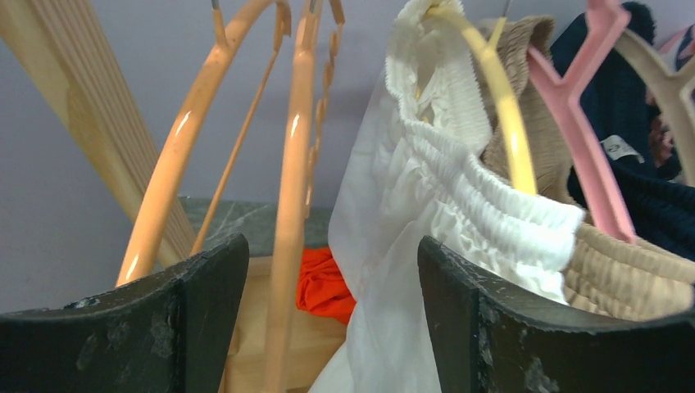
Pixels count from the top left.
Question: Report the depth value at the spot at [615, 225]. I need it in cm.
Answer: Around 17.2 cm.

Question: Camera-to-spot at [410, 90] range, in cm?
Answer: The spot at [410, 90] sits about 29.3 cm away.

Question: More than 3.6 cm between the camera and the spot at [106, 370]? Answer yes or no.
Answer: yes

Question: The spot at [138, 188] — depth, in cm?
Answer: 21.0 cm from the camera.

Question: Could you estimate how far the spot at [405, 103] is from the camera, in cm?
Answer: It's 24.6 cm away.

